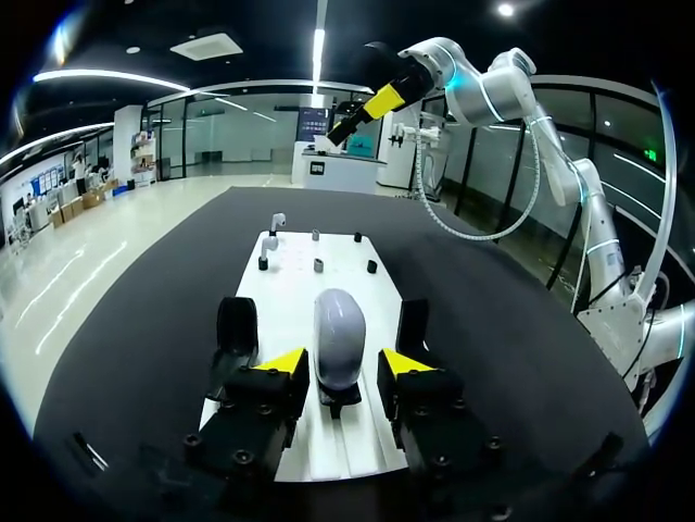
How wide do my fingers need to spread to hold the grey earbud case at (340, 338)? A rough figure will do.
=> My estimate is 2 cm.
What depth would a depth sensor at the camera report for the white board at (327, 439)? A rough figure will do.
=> 10 cm from the camera.
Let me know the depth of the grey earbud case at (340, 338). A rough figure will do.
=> Roughly 9 cm.
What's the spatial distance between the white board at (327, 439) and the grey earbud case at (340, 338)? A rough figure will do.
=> My estimate is 6 cm.
